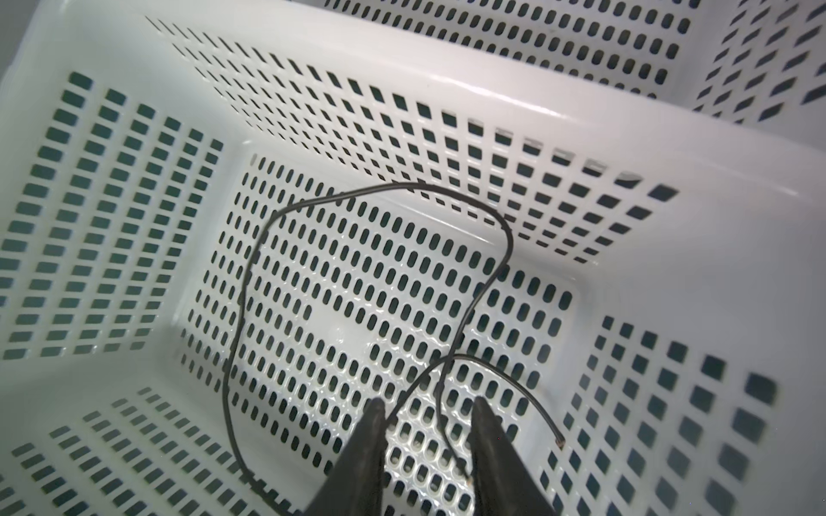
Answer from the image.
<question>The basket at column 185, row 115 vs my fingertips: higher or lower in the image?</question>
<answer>higher</answer>
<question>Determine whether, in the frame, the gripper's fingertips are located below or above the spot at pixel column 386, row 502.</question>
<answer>above</answer>
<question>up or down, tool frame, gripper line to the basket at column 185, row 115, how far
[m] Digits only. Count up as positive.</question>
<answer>0.075</answer>
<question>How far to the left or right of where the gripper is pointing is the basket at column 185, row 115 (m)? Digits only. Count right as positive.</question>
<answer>-0.161</answer>
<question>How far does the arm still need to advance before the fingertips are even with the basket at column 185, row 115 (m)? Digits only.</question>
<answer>0.152</answer>
